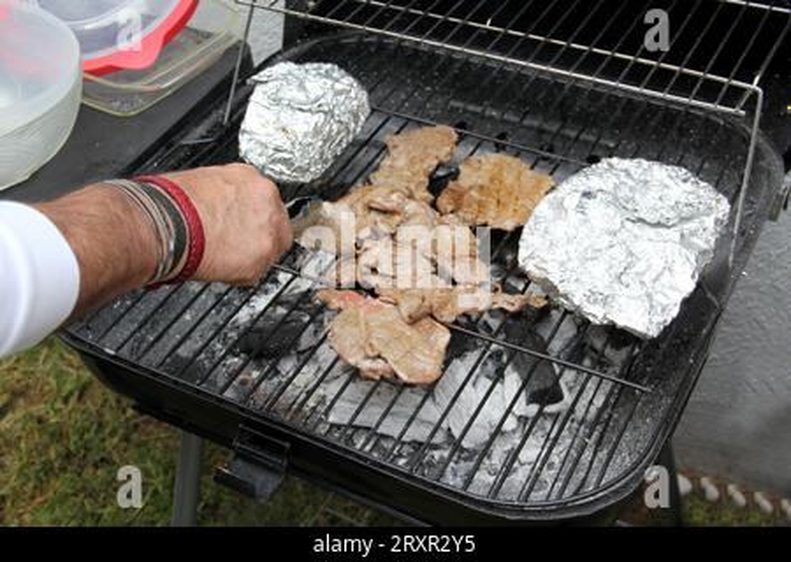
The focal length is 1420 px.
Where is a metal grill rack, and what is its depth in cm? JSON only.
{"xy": [480, 387], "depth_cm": 113.4}
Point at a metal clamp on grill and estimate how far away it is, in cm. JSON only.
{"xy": [255, 464], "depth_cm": 107.6}
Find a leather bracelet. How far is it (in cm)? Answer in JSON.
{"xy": [190, 223], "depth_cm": 102.4}
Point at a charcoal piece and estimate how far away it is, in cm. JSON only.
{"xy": [533, 364], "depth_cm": 112.8}
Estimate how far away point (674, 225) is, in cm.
111.6
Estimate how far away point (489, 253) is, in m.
1.198
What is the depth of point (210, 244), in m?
1.041
